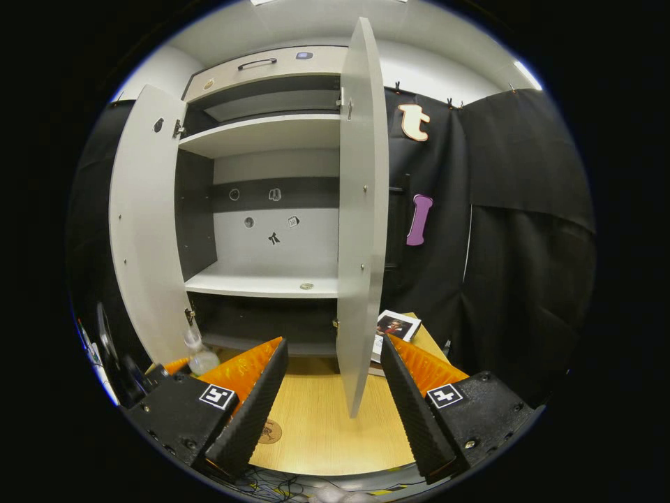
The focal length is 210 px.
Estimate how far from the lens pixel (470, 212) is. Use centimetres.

104.1

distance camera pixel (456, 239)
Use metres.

1.081

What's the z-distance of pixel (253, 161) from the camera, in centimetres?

65.7

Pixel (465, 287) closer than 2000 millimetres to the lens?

Yes

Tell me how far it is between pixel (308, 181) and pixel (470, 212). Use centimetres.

96.2

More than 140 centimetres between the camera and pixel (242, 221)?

No

